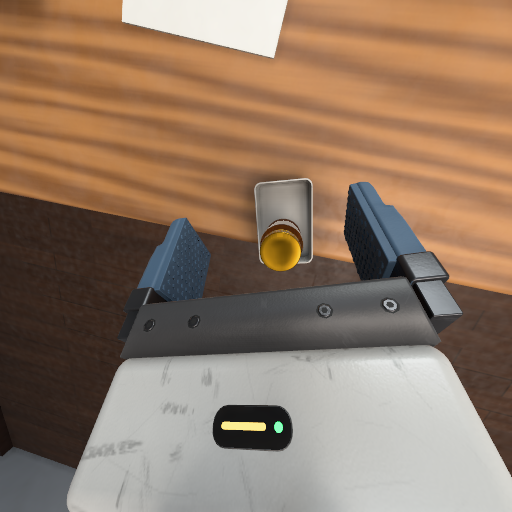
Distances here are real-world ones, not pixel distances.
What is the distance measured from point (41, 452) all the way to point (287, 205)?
3.668 meters

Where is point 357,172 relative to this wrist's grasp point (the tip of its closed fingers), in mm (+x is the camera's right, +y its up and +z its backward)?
(138, 100, -158)

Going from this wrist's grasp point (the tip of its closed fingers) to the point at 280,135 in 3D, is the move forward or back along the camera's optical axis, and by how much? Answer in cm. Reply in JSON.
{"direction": "forward", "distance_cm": 16.0}

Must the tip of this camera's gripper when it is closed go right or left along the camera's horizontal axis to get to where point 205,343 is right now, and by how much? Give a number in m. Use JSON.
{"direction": "left", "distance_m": 0.023}

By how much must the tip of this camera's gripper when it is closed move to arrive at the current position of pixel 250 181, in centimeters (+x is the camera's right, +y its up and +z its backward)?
(-1.6, 9.7, -18.5)

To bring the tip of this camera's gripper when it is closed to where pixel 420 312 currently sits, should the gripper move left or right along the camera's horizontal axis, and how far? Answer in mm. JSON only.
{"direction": "right", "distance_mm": 36}

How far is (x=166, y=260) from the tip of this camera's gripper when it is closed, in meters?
0.063

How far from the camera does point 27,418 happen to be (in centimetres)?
199.3

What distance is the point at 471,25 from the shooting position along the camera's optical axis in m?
0.228

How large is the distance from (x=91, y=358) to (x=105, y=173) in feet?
6.172

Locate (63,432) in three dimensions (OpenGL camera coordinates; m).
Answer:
(-1.876, -1.720, -1.960)

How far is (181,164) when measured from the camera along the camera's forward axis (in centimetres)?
32.4

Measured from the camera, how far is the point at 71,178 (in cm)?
36.2

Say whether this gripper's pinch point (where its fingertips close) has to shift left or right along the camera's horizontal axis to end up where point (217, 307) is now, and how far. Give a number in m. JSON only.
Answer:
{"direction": "left", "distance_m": 0.021}

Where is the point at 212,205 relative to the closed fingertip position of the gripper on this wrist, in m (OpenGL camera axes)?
(-0.080, 0.064, -0.205)

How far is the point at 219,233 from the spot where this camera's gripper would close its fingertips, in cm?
23.0

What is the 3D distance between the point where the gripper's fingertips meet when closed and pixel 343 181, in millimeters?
222

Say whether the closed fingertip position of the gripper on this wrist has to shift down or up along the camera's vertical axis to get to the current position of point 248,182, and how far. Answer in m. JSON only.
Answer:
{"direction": "up", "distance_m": 0.096}

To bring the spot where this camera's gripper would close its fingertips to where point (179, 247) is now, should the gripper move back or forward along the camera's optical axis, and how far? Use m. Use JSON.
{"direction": "back", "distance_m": 0.018}

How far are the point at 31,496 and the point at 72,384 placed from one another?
1307 mm
